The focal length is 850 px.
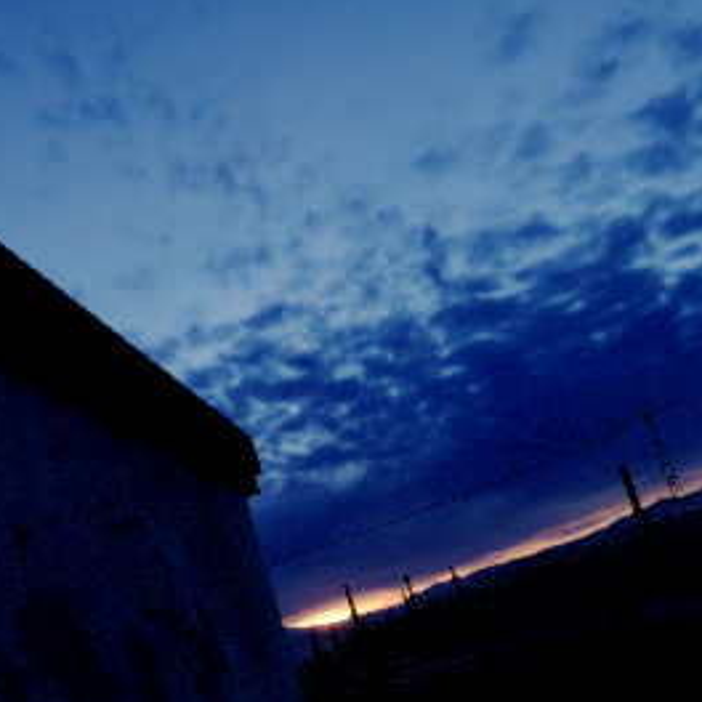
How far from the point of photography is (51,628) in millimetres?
1622

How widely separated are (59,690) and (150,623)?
0.55 m

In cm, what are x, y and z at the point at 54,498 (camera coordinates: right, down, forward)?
(-65, 34, 186)

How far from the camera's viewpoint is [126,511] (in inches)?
88.4

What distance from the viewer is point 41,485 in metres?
1.82

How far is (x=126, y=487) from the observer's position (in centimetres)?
231

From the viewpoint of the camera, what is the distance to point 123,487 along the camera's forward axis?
7.53ft

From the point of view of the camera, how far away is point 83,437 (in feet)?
7.08

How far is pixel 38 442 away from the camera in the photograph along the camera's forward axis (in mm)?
1892

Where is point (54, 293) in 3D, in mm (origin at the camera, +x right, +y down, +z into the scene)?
(-714, -121, 2097)

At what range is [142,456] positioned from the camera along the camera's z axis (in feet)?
8.35

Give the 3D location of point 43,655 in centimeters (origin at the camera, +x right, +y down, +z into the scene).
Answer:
(-58, 58, 155)

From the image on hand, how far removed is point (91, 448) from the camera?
218cm
